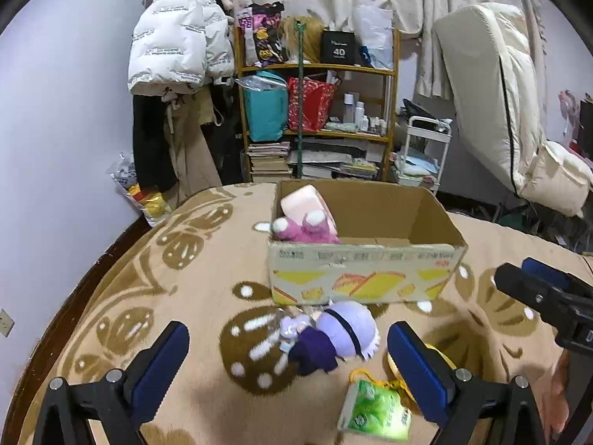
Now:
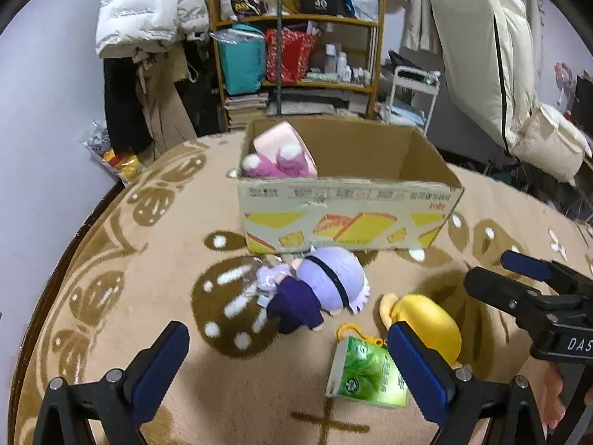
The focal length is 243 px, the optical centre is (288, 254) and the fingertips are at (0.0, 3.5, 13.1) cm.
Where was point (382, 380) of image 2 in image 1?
[387, 417]
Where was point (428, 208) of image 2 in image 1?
[435, 265]
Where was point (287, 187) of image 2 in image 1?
[312, 251]
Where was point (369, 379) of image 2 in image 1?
[376, 415]
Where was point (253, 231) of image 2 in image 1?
[279, 286]
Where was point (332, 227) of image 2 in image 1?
[349, 284]
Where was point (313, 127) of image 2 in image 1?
[335, 189]
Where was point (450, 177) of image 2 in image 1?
[456, 236]
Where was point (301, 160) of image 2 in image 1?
[324, 225]
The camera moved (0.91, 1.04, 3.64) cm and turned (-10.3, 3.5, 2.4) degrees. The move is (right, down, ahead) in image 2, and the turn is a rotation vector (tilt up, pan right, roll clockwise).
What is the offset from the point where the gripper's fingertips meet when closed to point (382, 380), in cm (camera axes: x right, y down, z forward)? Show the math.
Same point in image 1: (387, 417)
Lens distortion: too large to triangulate
Depth by eye ≈ 17.9 cm
Right of the camera ≈ 8.2 cm
Down from the camera ≈ 11.0 cm
From the fingertips = (right, down, depth) - fingertips = (8.2, 11.0, 17.9) - (0.0, 3.5, 13.1) = (8.2, 7.5, 4.8) cm
Between the fingers? no
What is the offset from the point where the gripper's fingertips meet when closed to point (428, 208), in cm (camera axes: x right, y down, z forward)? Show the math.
Same point in image 1: (435, 265)
Lens distortion: too large to triangulate
Depth by eye ≈ 23.5 cm
Right of the camera ≈ 15.7 cm
Down from the camera ≈ -5.2 cm
From the fingertips = (right, down, depth) - fingertips = (15.7, -5.2, 23.5) - (0.0, 3.5, 13.1) = (15.7, -8.7, 10.4) cm
Between the fingers? no
